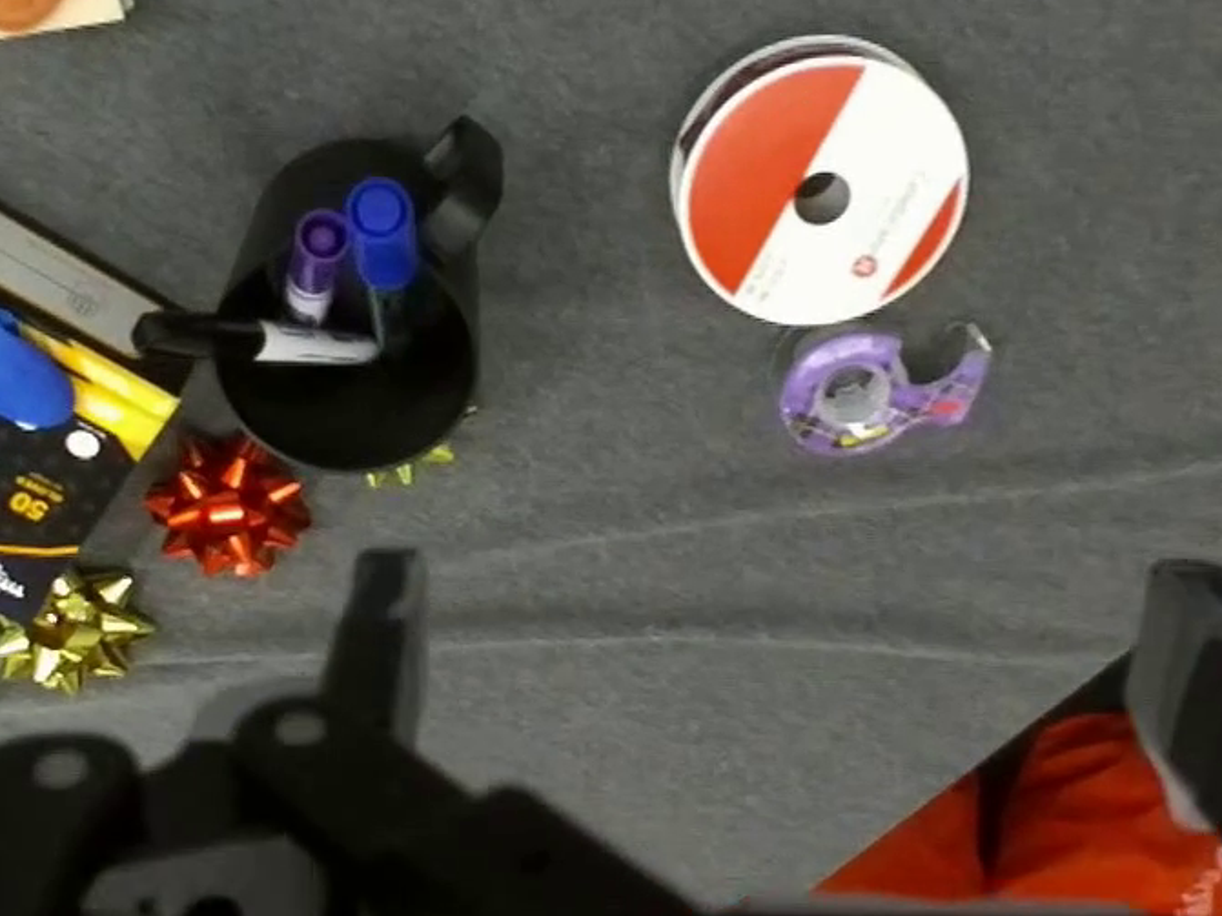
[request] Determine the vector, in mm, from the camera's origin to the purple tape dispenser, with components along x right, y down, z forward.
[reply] (119, -27, 519)
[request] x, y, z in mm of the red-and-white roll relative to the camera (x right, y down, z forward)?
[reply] (96, -99, 471)
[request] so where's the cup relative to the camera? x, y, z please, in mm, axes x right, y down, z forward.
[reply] (-68, -18, 447)
